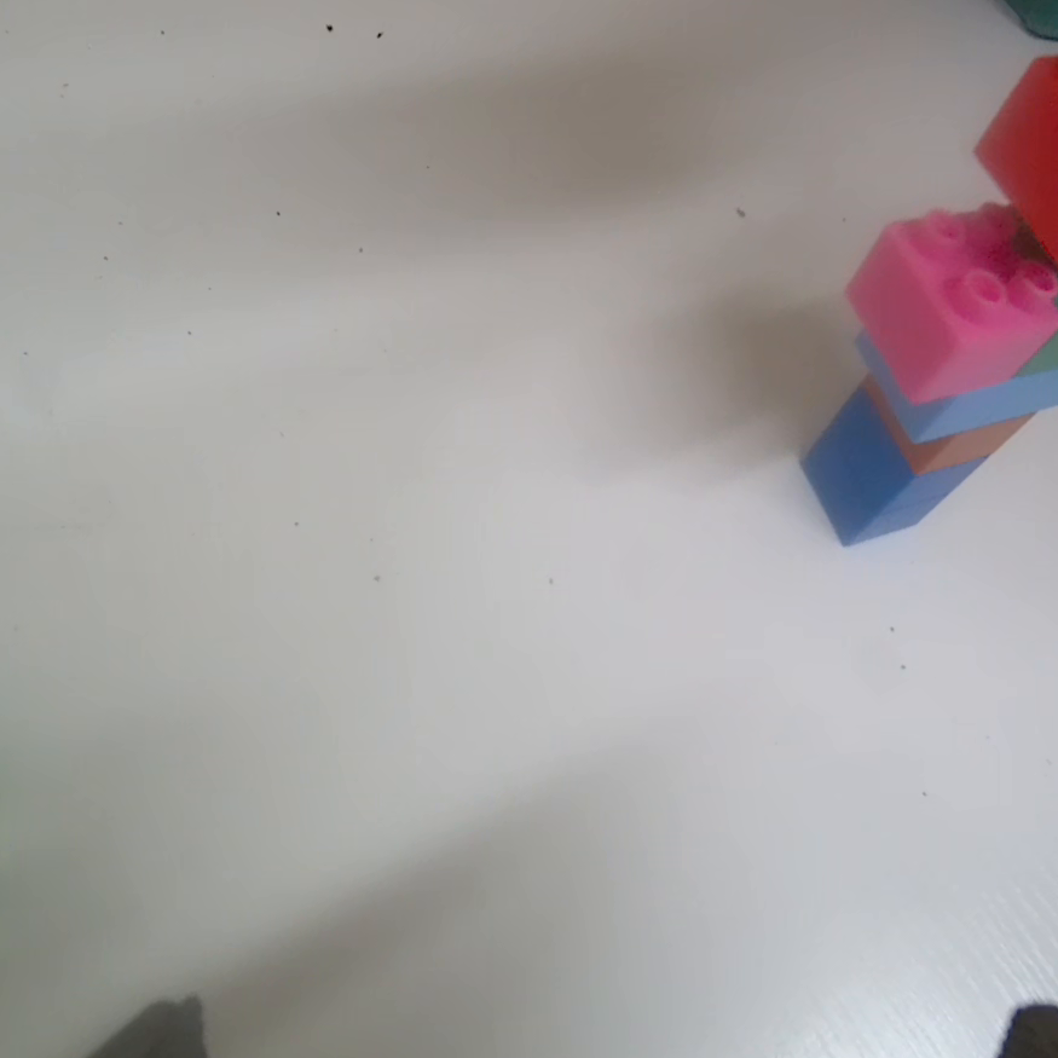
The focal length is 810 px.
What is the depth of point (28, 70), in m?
0.247
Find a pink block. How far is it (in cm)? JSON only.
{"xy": [952, 300], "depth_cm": 17.1}
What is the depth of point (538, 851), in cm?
18.9
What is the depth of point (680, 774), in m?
0.206
